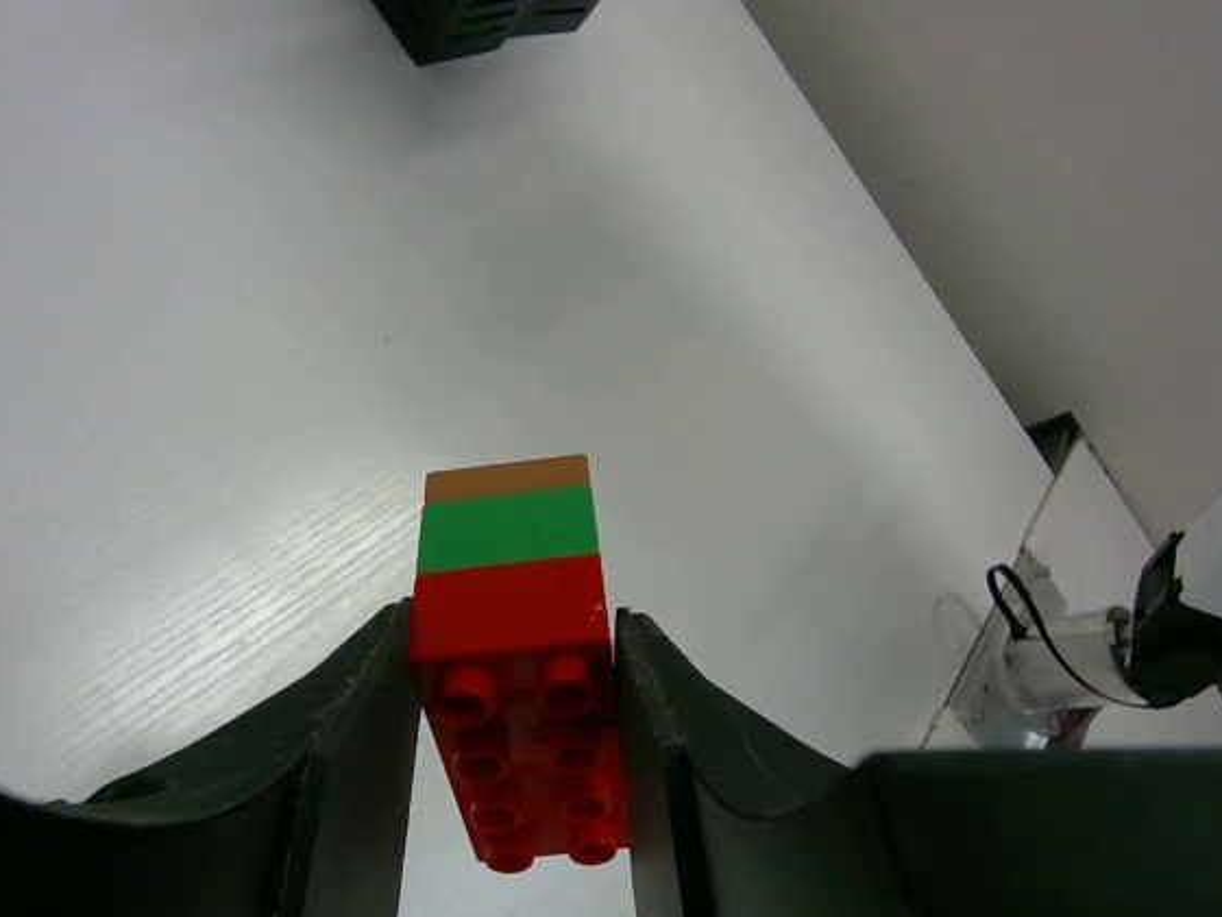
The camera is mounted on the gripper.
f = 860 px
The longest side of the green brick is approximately 3.1 cm.
